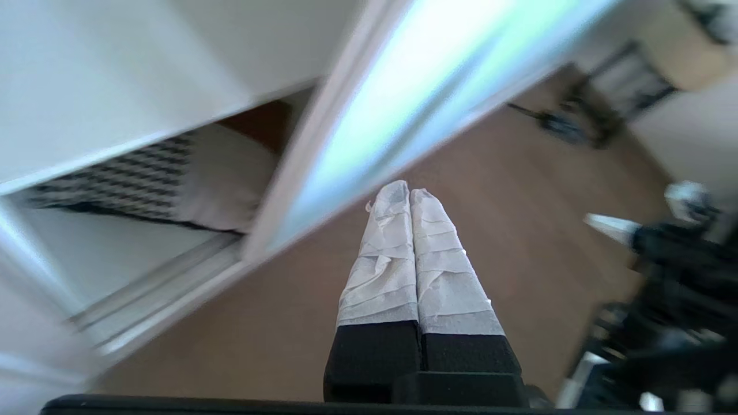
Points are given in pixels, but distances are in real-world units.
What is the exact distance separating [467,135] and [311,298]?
956mm

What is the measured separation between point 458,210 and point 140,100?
1077mm

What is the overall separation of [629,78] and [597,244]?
875mm

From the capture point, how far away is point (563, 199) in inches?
63.39

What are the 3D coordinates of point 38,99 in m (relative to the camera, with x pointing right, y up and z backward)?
(-0.333, 0.116, -0.382)

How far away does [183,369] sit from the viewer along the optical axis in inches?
30.69

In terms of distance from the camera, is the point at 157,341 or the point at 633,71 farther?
the point at 633,71

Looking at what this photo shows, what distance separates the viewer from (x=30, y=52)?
0.40m

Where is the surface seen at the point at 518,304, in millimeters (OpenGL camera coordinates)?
(495, -299, -1246)

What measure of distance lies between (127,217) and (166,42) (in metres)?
0.47

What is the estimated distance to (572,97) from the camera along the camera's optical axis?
197.8 cm

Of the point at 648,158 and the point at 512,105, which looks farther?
the point at 648,158

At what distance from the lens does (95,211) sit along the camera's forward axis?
766 mm

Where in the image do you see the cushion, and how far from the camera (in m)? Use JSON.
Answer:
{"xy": [144, 178], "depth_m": 0.748}

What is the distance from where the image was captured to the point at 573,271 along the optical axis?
1439 millimetres

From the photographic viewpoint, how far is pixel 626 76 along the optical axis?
71.70 inches

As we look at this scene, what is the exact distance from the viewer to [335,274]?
3.364 feet

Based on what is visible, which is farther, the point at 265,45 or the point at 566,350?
the point at 566,350
